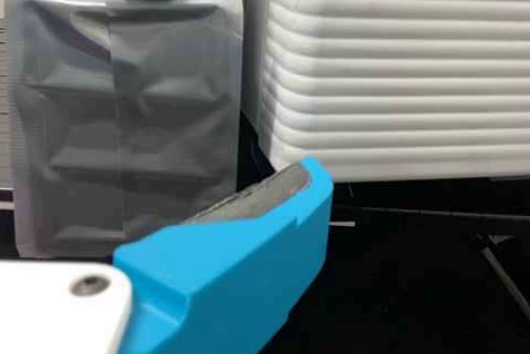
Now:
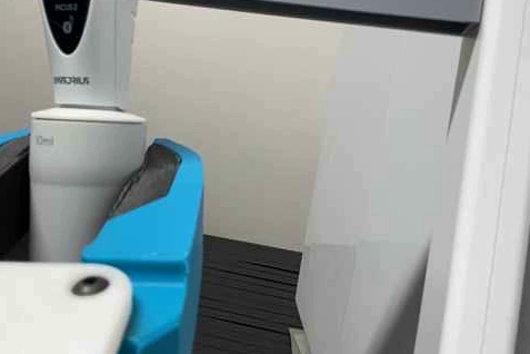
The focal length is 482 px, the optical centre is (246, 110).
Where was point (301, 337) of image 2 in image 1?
hidden
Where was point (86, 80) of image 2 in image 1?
out of view
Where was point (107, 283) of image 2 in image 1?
on the gripper
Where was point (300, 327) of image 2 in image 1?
hidden
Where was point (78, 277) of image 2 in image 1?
on the gripper
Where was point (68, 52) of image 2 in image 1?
out of view
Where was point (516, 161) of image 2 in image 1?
out of view
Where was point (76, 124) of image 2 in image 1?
out of view
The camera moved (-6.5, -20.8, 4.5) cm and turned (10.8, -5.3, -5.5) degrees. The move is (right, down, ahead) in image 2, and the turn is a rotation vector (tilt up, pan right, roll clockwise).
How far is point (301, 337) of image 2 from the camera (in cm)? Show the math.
In image 1: hidden, so can't triangulate
Depth: about 51.8 cm
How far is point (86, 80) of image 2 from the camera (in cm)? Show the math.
In image 1: out of view, so can't triangulate
Depth: about 11.4 cm
